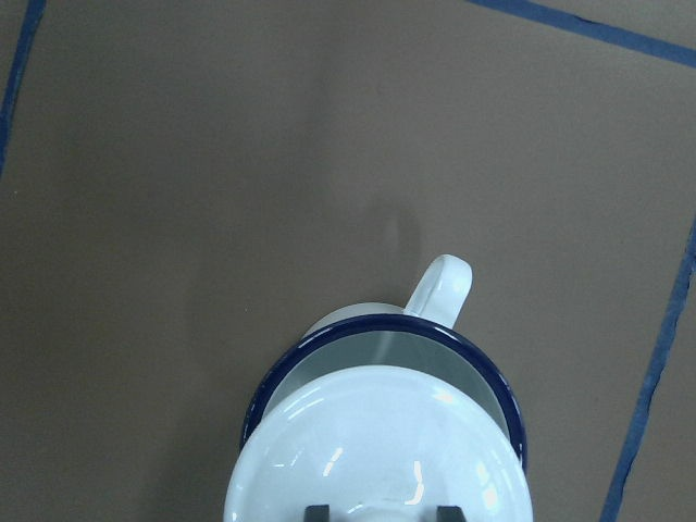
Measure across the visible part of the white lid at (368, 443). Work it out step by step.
True span ≈ 8.3 cm
Endpoints: (246, 443), (509, 443)
Span in pixels = 509 - 246 = 263 px
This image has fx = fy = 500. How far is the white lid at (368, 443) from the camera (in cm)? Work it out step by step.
Depth = focal length · true span / span in pixels = 500 · 8.3 / 263 = 15.8 cm
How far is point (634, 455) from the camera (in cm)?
29.5
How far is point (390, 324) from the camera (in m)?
0.20
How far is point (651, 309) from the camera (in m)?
0.29
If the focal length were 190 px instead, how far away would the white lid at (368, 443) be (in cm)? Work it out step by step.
Depth = focal length · true span / span in pixels = 190 · 8.3 / 263 = 6.0 cm
